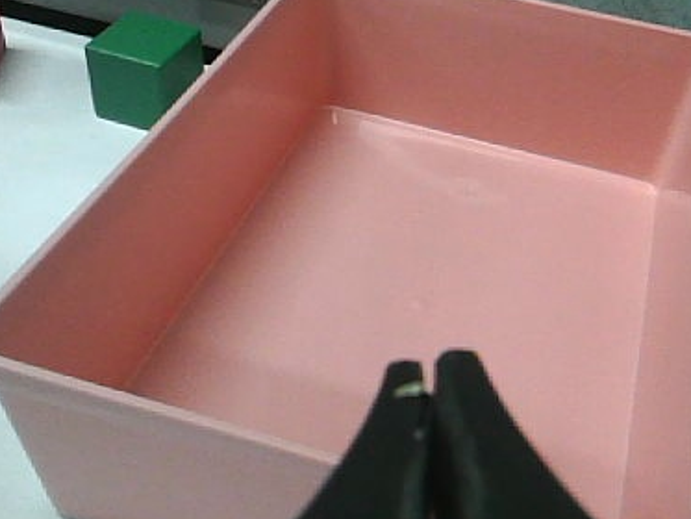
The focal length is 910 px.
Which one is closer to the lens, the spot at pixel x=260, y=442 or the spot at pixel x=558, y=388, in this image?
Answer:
the spot at pixel x=260, y=442
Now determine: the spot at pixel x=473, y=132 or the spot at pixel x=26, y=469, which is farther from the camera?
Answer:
the spot at pixel x=473, y=132
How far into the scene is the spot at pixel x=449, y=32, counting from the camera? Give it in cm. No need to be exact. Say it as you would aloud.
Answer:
fifty-two centimetres
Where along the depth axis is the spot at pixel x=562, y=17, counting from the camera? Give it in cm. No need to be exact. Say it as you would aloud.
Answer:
forty-nine centimetres
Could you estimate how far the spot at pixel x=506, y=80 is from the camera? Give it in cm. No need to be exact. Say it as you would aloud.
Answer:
fifty-three centimetres
